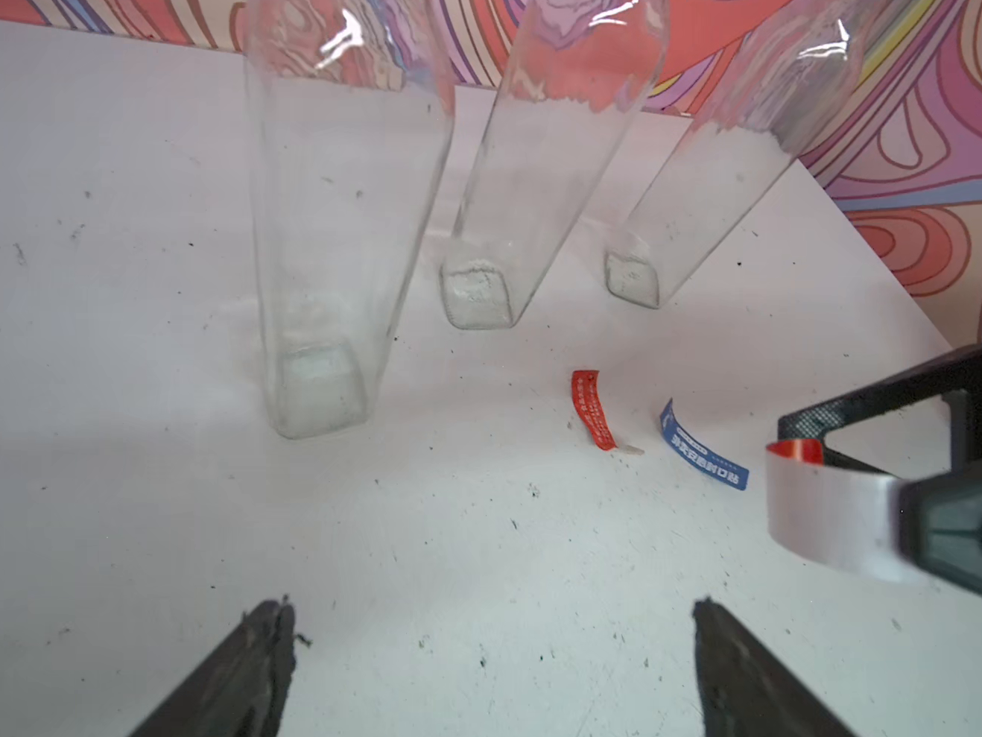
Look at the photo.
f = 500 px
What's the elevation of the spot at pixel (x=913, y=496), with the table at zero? Approximately 19.6 centimeters.
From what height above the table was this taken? Approximately 26.8 centimeters.
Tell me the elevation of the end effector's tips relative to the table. Approximately 16.6 centimeters.
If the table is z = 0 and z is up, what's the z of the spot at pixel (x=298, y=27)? Approximately 19.6 centimeters.
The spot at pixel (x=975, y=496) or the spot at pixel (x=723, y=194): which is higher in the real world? The spot at pixel (x=975, y=496).
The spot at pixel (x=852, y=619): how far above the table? Approximately 0.0 centimeters.
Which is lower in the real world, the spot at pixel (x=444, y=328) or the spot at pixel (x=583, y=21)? The spot at pixel (x=444, y=328).
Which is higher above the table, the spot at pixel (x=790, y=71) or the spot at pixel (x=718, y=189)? The spot at pixel (x=790, y=71).
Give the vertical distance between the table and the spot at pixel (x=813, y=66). Approximately 19.0 centimeters.
